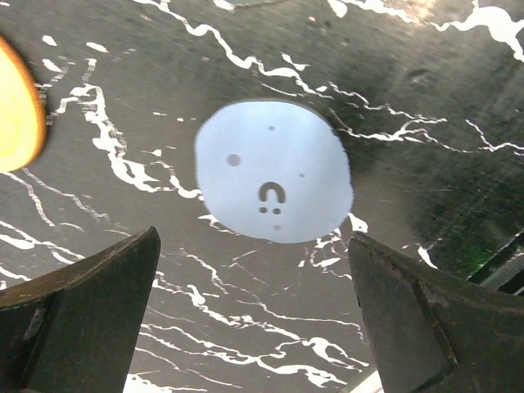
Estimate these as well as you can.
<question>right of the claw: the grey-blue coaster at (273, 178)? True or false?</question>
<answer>True.</answer>
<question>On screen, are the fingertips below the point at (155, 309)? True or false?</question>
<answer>False.</answer>
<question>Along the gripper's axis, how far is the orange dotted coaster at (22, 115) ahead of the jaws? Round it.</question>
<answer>~6cm.</answer>
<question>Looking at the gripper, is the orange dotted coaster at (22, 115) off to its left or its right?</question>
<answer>Left.</answer>
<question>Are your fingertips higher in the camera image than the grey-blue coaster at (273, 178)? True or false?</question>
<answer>False.</answer>
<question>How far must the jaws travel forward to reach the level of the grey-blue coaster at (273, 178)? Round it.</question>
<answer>~4cm.</answer>
